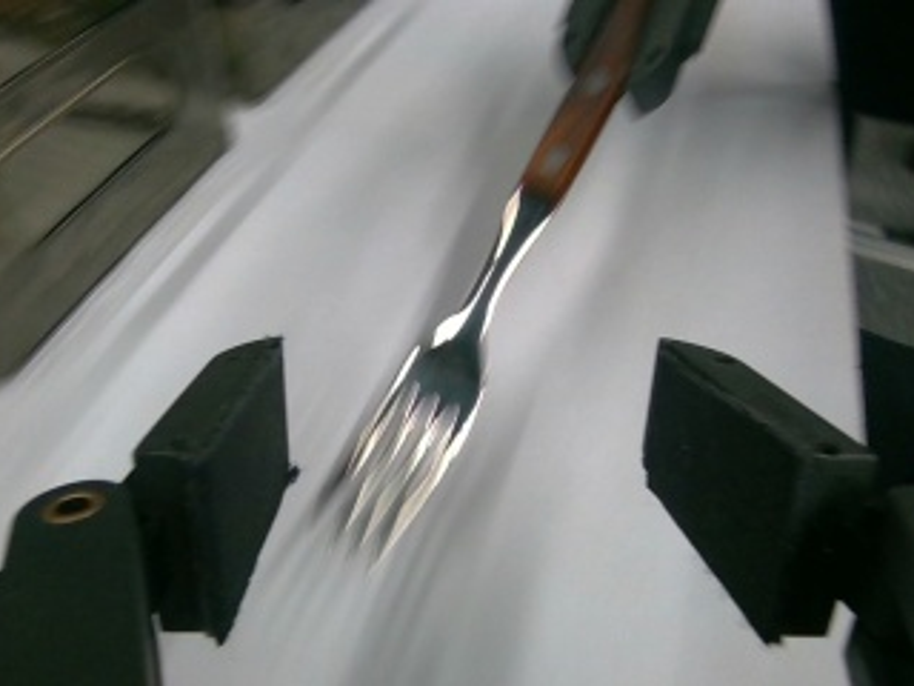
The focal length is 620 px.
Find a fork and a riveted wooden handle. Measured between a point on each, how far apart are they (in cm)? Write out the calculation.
Fork: at (412, 438), depth ≈ 19.2 cm
Riveted wooden handle: at (604, 72), depth ≈ 18.1 cm
Difference in the image plane ≈ 12.3 cm
Depth difference = 19.2 − 18.1 = 1.1 cm
Total distance = √(difference in the image plane² + depth difference²) = √(12.3² + 1.1²) = 12.3 cm
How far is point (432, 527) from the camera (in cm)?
17.7
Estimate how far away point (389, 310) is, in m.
0.224
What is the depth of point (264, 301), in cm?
22.4
